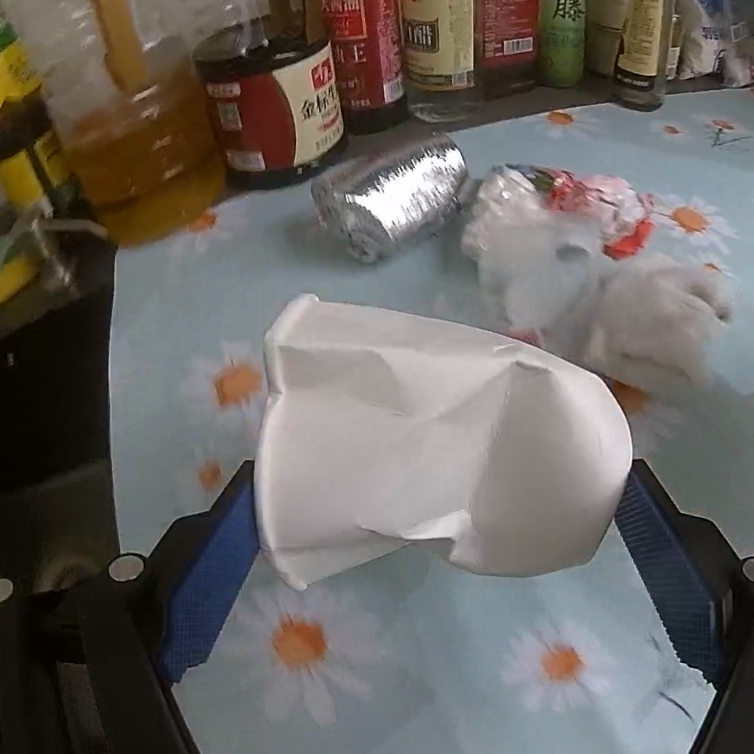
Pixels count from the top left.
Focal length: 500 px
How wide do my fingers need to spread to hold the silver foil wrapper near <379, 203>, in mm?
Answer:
around 52 mm
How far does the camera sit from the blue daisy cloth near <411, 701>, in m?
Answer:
around 0.154 m
